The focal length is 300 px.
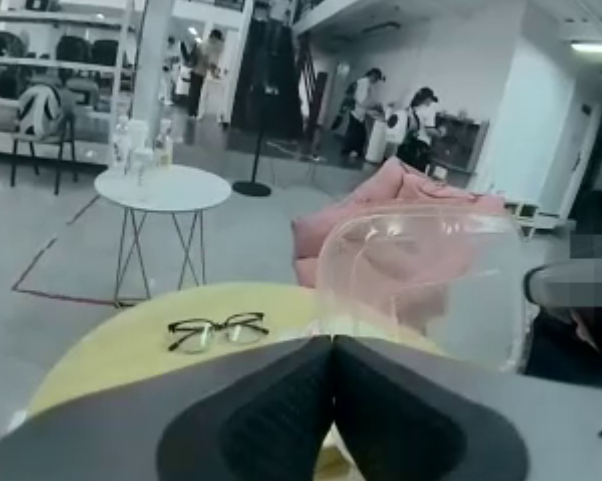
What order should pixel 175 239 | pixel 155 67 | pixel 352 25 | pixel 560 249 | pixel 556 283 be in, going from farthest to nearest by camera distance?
pixel 352 25 → pixel 560 249 → pixel 155 67 → pixel 175 239 → pixel 556 283

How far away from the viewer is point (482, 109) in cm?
292.6

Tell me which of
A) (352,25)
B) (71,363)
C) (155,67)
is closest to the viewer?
(71,363)

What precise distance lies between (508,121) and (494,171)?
609 millimetres

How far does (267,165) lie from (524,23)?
135.53 inches

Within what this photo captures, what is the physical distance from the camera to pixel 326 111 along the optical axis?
4804mm

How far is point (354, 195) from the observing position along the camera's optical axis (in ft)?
4.687

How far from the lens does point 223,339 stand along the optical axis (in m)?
0.443

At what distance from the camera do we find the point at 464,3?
9.108ft

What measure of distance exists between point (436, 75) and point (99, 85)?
160.85 inches

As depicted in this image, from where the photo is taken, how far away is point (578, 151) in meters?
3.203

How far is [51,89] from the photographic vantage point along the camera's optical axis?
6.045ft

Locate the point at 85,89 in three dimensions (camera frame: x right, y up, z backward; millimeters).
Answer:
(-2105, 1357, -2363)

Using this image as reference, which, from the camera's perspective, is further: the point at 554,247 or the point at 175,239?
the point at 554,247

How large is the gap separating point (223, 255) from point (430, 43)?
13.038 ft

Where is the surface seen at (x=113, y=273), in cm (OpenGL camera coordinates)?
(-102.0, -20.5, -155.4)

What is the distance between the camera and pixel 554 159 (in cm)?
315.0

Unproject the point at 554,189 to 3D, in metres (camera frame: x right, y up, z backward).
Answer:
(3.524, 0.594, -3.361)

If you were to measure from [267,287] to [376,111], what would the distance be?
4.622 metres

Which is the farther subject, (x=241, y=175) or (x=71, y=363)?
(x=241, y=175)

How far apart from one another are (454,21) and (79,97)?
453.6 centimetres

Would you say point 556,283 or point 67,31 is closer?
point 556,283

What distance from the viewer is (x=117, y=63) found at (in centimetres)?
218.2
